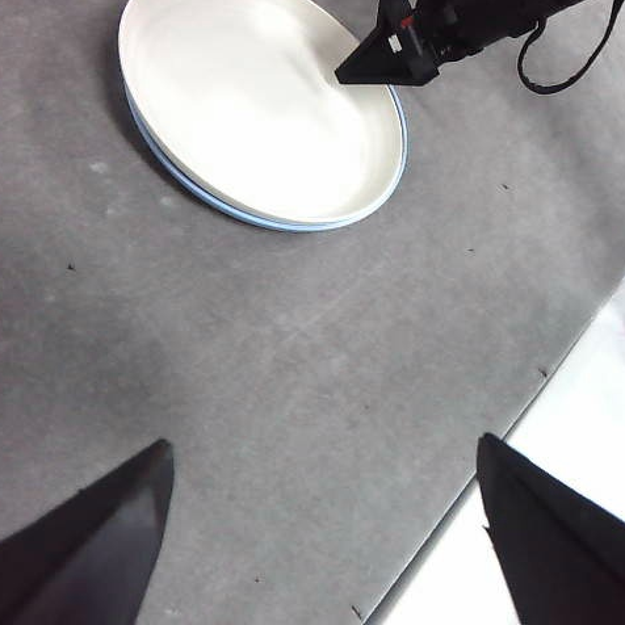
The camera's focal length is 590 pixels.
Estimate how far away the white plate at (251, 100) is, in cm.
43.4
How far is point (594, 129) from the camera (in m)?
0.588
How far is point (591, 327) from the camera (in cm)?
48.3
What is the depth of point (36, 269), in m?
0.325
